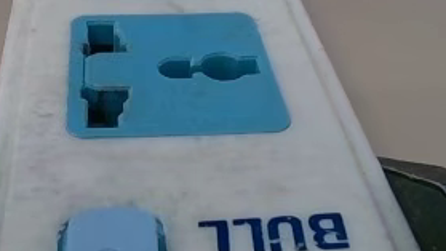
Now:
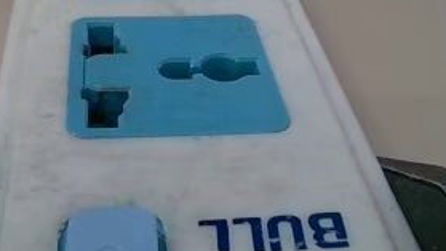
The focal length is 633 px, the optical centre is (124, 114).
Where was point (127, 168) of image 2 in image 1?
moved
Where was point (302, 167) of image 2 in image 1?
moved
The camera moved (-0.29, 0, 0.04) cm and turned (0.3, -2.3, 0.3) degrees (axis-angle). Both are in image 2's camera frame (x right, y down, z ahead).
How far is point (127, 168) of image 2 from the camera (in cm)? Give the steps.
Same point in image 1: it moved, so can't triangulate
Depth ≈ 8.3 cm
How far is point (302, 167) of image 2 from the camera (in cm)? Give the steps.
Same point in image 1: it moved, so can't triangulate
Depth ≈ 8.3 cm
